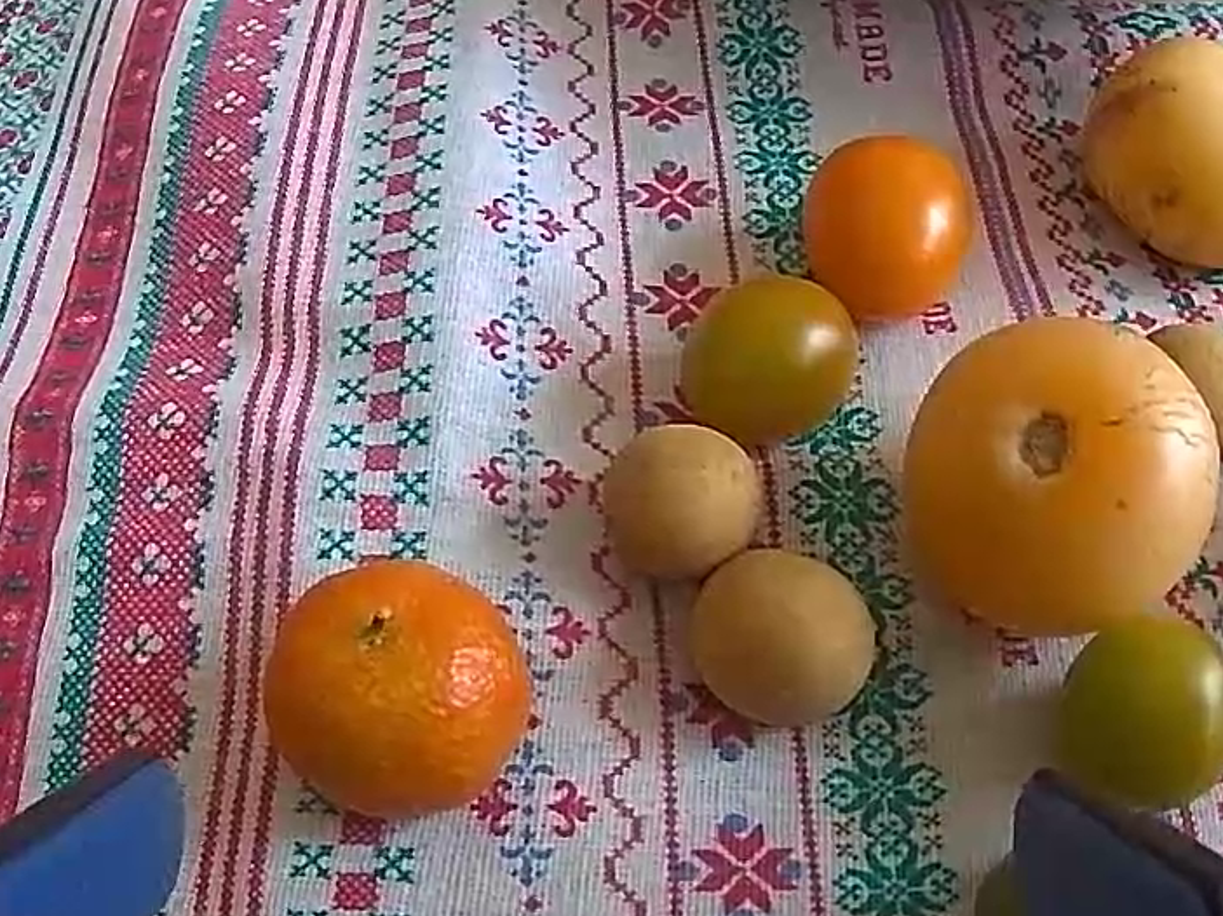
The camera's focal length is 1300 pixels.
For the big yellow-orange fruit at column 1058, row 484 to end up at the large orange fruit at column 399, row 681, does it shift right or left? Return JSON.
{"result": "left"}
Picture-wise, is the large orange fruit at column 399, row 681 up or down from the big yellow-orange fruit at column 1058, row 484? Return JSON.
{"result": "down"}
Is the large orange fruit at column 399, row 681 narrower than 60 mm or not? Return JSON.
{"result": true}
